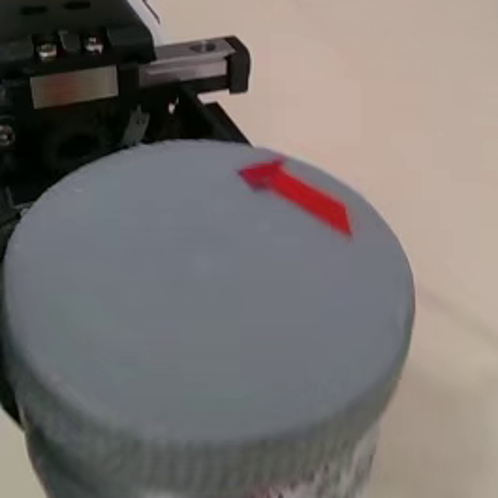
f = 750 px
the grey lid seen at (205, 339) range from camera:
3.1 inches
the grey lid seen at (205, 339)_width:
1.8 inches
